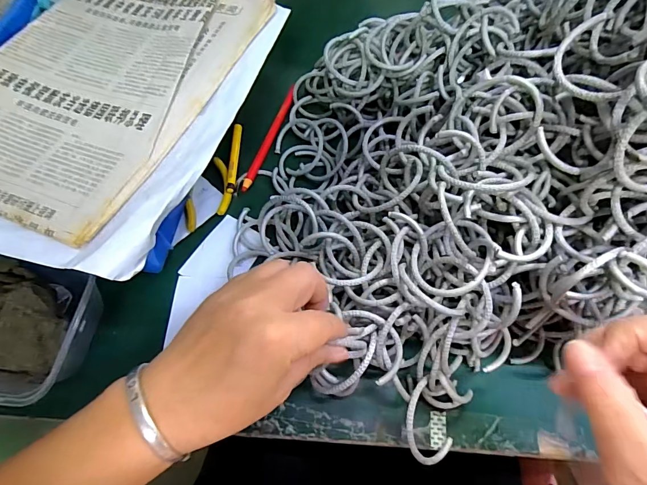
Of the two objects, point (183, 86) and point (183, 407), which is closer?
point (183, 407)

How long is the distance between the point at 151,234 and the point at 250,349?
0.11 metres

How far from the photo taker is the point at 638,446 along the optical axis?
16.1 centimetres

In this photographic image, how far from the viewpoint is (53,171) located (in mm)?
259

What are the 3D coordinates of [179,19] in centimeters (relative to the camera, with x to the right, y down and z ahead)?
(-12.7, -19.7, 32.5)

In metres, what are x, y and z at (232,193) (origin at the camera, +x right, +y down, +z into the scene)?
(-0.092, -0.049, 0.373)

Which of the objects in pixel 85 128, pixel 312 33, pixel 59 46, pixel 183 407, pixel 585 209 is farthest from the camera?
pixel 312 33

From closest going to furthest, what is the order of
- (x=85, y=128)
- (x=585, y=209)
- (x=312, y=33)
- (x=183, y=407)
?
(x=183, y=407), (x=585, y=209), (x=85, y=128), (x=312, y=33)

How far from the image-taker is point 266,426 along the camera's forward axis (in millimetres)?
294

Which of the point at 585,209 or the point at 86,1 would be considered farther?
the point at 86,1

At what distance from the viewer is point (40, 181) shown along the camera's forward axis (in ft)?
0.83

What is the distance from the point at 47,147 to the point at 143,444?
0.23 m

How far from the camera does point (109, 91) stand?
0.968ft

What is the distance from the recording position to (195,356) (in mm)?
191

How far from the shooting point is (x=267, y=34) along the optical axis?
32.8 cm

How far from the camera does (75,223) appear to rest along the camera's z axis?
23.5 cm

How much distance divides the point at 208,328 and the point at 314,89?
0.34 metres

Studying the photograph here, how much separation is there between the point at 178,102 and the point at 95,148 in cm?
6.9

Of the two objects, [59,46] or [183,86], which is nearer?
[183,86]

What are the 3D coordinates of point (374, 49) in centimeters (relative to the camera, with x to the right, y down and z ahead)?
(5.0, -19.1, 36.3)

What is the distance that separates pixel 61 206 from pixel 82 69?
0.470ft

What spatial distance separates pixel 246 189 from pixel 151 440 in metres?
0.24

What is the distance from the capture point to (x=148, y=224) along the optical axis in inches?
9.25
